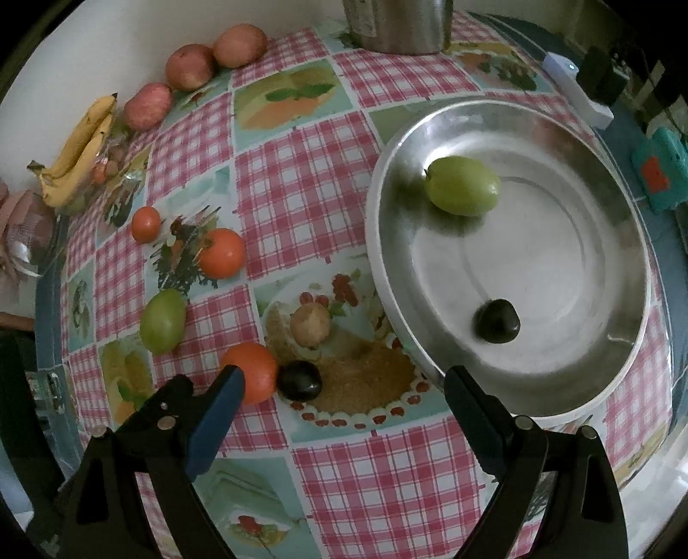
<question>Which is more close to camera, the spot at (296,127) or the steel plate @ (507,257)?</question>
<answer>The steel plate @ (507,257).</answer>
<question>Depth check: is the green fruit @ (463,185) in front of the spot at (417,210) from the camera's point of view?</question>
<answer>Yes.</answer>
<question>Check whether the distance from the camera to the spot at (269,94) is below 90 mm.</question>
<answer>No.</answer>
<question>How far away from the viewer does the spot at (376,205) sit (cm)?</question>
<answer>About 14.0 cm.</answer>
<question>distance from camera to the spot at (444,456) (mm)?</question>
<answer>About 141 mm.</answer>
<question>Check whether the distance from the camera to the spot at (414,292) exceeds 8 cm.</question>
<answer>Yes.</answer>
